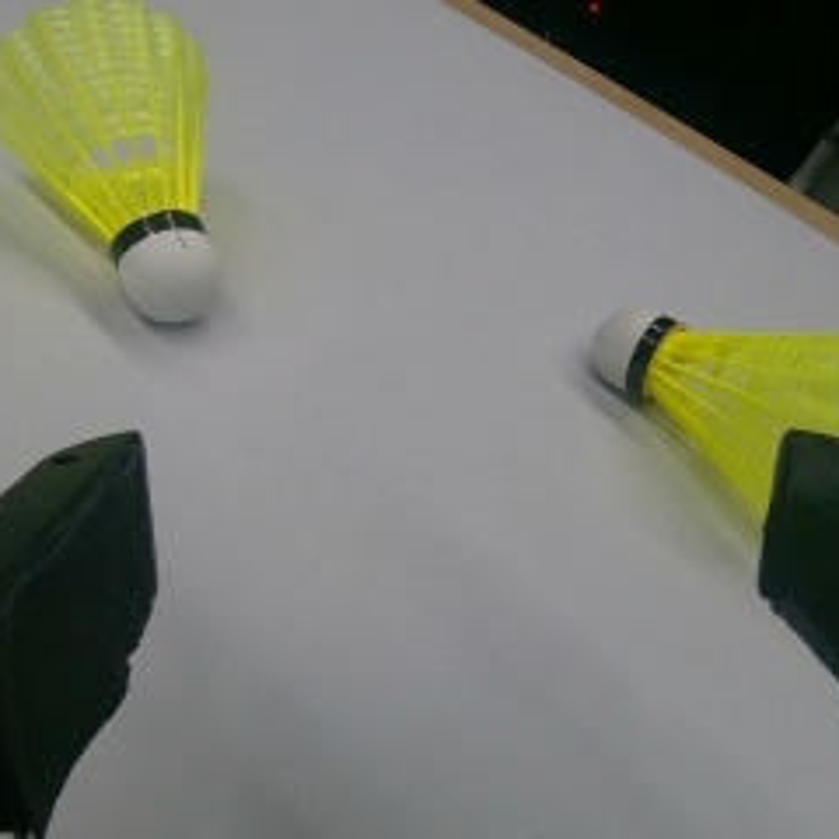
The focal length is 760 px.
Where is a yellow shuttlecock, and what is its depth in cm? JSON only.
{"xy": [96, 75], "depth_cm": 20.1}
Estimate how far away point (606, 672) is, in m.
0.17
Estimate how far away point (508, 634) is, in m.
0.17
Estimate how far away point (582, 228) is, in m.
0.32
